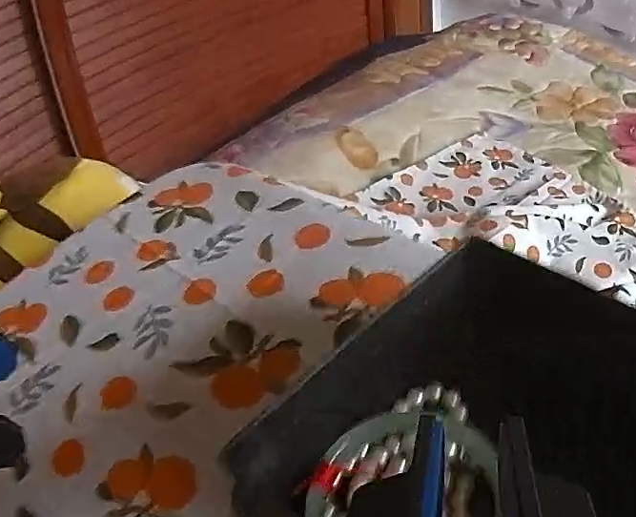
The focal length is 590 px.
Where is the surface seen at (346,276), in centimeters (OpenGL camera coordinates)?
(1.5, -0.9, -30.5)

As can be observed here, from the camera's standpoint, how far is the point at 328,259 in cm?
31.7

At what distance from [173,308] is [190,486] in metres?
0.11

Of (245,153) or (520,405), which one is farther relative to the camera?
(245,153)

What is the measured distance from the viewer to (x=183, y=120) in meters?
0.98

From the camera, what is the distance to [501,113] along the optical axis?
95.2 cm

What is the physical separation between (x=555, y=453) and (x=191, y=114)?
35.83 inches

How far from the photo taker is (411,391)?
219 mm

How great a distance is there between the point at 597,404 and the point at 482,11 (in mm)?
2135

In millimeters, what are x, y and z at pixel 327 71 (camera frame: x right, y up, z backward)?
(7, 384, -1178)

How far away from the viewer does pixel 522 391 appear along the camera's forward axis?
0.22m

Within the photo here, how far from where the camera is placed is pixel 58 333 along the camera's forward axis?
12.41 inches

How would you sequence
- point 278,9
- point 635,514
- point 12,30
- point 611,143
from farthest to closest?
point 278,9
point 611,143
point 12,30
point 635,514

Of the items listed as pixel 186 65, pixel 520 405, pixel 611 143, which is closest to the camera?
pixel 520 405

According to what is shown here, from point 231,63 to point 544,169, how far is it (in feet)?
1.88

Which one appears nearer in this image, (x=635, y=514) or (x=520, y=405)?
(x=635, y=514)

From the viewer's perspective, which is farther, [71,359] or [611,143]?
[611,143]

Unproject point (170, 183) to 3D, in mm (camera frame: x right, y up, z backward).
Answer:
(-109, 54, -418)

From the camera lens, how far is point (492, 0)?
197.2 cm

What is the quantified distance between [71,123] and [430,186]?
55.0 cm

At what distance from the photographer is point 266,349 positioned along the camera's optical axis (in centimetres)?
27.5

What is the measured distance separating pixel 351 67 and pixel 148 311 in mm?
967

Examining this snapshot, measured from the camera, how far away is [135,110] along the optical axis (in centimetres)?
90.4
